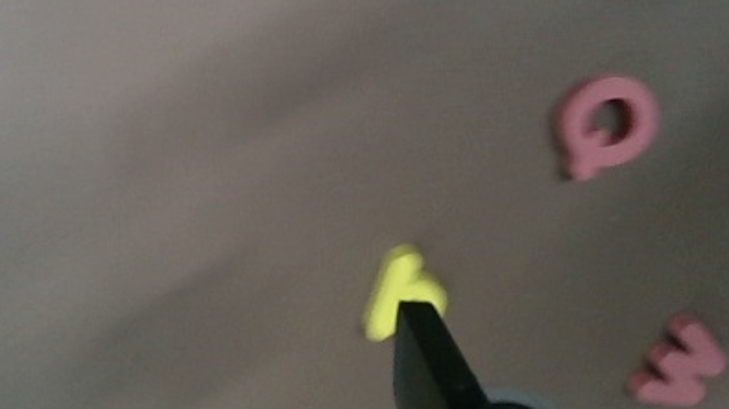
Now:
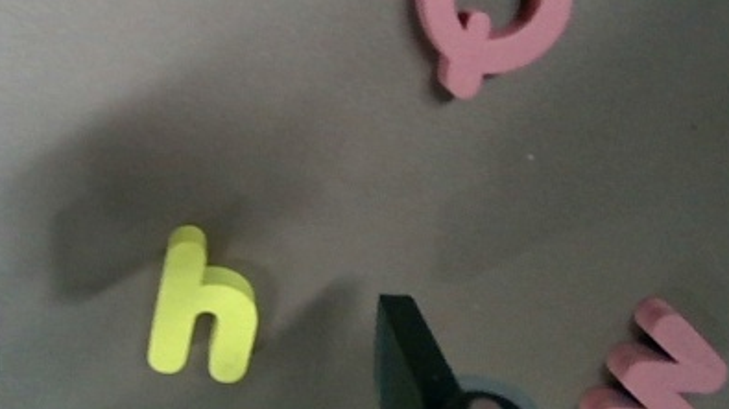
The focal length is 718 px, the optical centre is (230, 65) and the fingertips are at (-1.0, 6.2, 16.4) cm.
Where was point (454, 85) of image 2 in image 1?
[575, 172]
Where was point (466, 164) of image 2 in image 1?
[574, 220]
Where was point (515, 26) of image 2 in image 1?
[618, 139]
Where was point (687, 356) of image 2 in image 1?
[702, 351]
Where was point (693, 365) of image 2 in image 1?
[705, 357]
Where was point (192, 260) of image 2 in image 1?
[405, 267]
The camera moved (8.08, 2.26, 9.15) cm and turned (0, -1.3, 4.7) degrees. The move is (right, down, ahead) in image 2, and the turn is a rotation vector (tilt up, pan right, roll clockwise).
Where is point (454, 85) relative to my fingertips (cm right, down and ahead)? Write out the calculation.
In image 1: (575, 172)
Lens distortion: small
Corrected for the turn = (575, 172) rotated by (0, 1.3, -4.7) degrees = (603, 144)
Disparity in x = 603 - 454 = 149 px
Pixels from centre = 603 - 230 = 373 px
Depth = (focal length · move right - pixels from centre · move ahead) / disparity = (718 · 8.08 - 373 · 9.15) / 149 = (5801.44 - 3412.95) / 149 = 2388.49 / 149 = 16.0 cm
Right of the camera = (x - centre x) · depth / focal length = (454 - 230) · 16.0 / 718 = 5.0 cm
Down from the camera = (y - centre y) · depth / focal length = (85 - 65) · 16.0 / 718 = 0.4 cm
Offset = (right, down, depth) - fingertips = (5.0, 0.4, 16.0) - (-1.0, 6.2, 16.4) = (6.0, -5.8, -0.4) cm
Between the fingers? no
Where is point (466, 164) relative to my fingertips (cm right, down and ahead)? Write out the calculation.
In image 1: (574, 220)
Lens distortion: small
Corrected for the turn = (574, 220) rotated by (0, 1.3, -4.7) degrees = (606, 192)
Disparity in x = 606 - 466 = 140 px
Pixels from centre = 606 - 230 = 376 px
Depth = (focal length · move right - pixels from centre · move ahead) / disparity = (718 · 8.08 - 376 · 9.15) / 140 = (5801.44 - 3440.4) / 140 = 2361.04 / 140 = 16.9 cm
Right of the camera = (x - centre x) · depth / focal length = (466 - 230) · 16.9 / 718 = 5.6 cm
Down from the camera = (y - centre y) · depth / focal length = (164 - 65) · 16.9 / 718 = 2.3 cm
Offset = (right, down, depth) - fingertips = (5.6, 2.3, 16.9) - (-1.0, 6.2, 16.4) = (6.6, -3.9, 0.5) cm
Between the fingers? no
